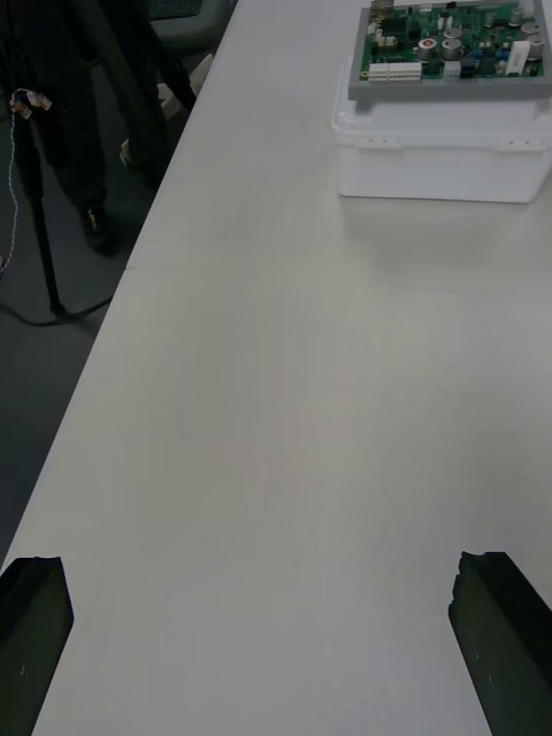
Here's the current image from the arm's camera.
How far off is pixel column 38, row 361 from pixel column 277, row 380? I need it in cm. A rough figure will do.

115 cm

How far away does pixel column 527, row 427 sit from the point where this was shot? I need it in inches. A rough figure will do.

17 in

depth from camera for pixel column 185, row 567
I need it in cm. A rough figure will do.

40 cm

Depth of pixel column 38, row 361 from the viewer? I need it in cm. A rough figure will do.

137 cm

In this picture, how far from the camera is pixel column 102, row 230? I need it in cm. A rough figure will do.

155 cm

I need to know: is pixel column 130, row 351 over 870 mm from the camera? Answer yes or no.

no

